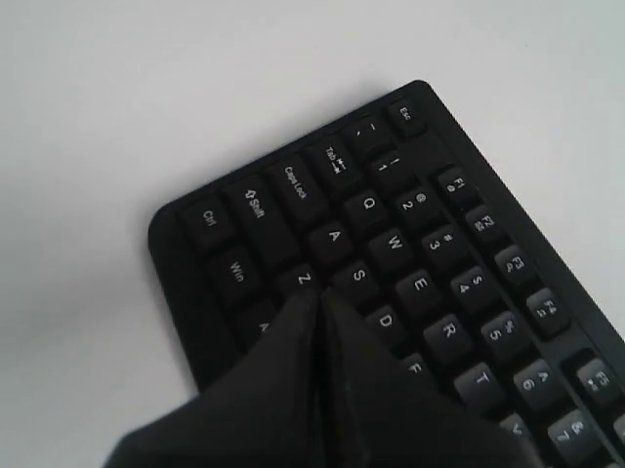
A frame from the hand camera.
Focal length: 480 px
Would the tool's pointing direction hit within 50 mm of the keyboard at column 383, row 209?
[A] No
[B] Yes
[B]
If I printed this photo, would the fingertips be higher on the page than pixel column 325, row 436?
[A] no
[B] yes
[B]
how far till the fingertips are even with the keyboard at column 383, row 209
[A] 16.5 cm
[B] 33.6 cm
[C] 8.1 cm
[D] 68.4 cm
[C]
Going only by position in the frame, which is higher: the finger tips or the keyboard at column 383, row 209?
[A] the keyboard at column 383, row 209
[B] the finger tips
[A]
